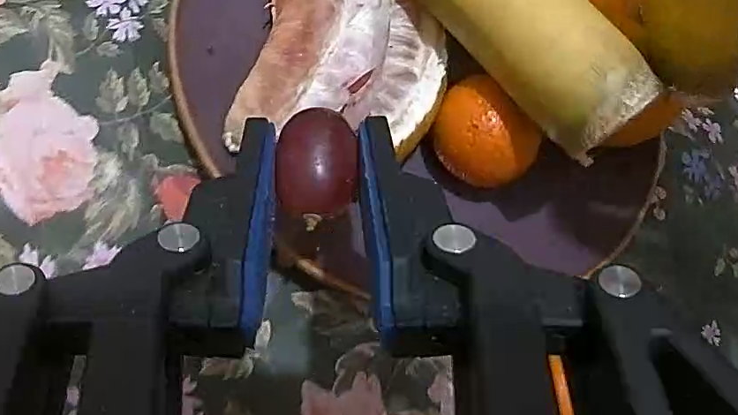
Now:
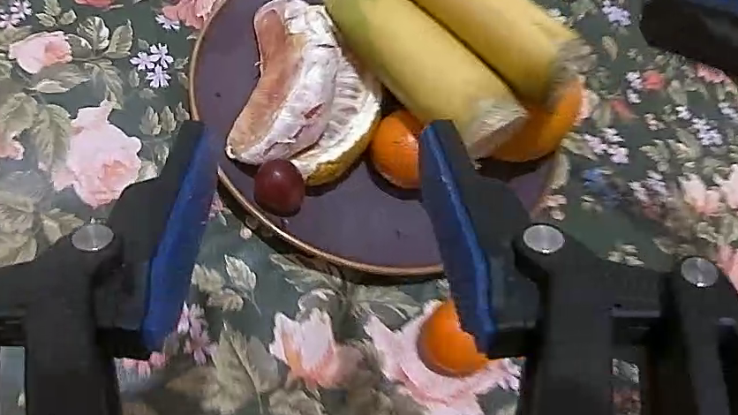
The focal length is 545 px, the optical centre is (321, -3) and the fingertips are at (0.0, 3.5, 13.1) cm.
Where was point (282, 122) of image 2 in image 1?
[313, 98]
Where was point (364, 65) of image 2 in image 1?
[421, 9]
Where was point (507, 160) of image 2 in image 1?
[616, 147]
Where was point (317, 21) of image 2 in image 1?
out of view
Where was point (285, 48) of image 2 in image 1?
out of view
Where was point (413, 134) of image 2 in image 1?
[493, 112]
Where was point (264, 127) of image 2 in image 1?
[285, 104]
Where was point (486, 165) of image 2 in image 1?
[599, 155]
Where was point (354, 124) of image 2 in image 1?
[413, 96]
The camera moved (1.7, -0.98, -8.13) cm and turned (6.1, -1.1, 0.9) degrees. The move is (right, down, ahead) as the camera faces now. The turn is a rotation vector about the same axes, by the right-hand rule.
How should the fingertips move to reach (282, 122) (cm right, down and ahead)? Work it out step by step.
In image 1: (313, 98)
Lens distortion: small
Without the rotation = (313, 98) rotated by (-6.1, 1.1, -0.9) degrees = (325, 159)
Parallax in x = 325 - 282 = 43 px
Pixels from centre = 325 - 321 = 4 px
Depth = (focal length * move right - pixels from centre * move ahead) / parallax = (545 * 1.7 - 4 * (-8.13)) / 43 = (926.5 - (-32.52)) / 43 = 959.02 / 43 = 22.3 cm
Right of the camera = (x - centre x) * depth / focal length = (282 - 321) * 22.3 / 545 = -1.6 cm
Down from the camera = (y - centre y) * depth / focal length = (122 - (-3)) * 22.3 / 545 = 5.1 cm
Offset = (right, down, depth) - fingertips = (-1.6, 5.1, 22.3) - (0.0, 3.5, 13.1) = (-1.6, 1.6, 9.2) cm
Between the fingers? no
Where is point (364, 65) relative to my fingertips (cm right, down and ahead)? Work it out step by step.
In image 1: (421, 9)
Lens distortion: small
Without the rotation = (421, 9) rotated by (-6.1, 1.1, -0.9) degrees = (433, 66)
Parallax in x = 433 - 364 = 69 px
Pixels from centre = 433 - 321 = 112 px
Depth = (focal length * move right - pixels from centre * move ahead) / parallax = (545 * 1.7 - 112 * (-8.13)) / 69 = (926.5 - (-910.56)) / 69 = 1837.06 / 69 = 26.6 cm
Right of the camera = (x - centre x) * depth / focal length = (364 - 321) * 26.6 / 545 = 2.1 cm
Down from the camera = (y - centre y) * depth / focal length = (65 - (-3)) * 26.6 / 545 = 3.3 cm
Offset = (right, down, depth) - fingertips = (2.1, 3.3, 26.6) - (0.0, 3.5, 13.1) = (2.1, -0.2, 13.5) cm
Between the fingers? no
